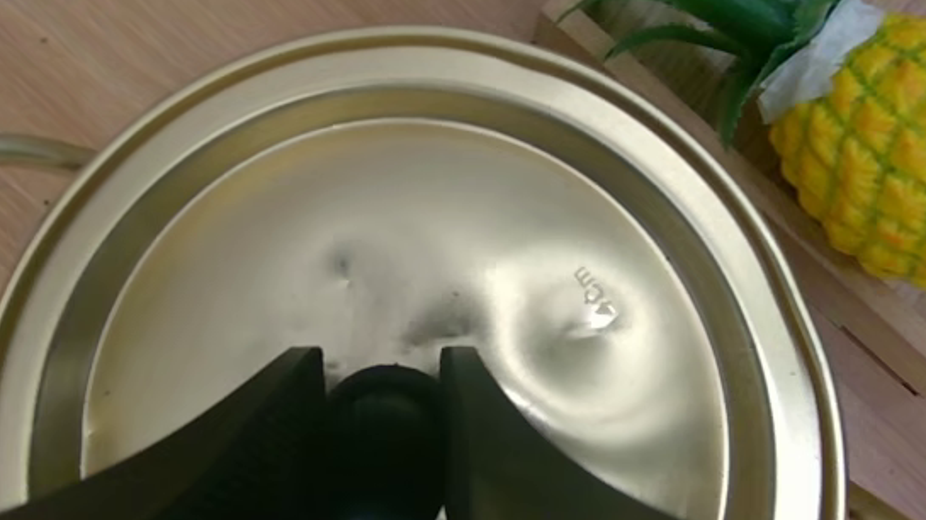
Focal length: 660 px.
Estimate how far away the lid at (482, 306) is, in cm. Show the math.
Actual size ≈ 16.1 cm
Endpoints: (29, 249), (816, 349)
Apparent size = √((816 - 29)² + (349 - 249)²) = 793 px
Distance from the camera = focal length × actual size / apparent size = 660 × 16.1 / 793 = 13.4 cm
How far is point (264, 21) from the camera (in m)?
0.22
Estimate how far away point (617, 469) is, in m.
0.13
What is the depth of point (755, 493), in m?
0.13
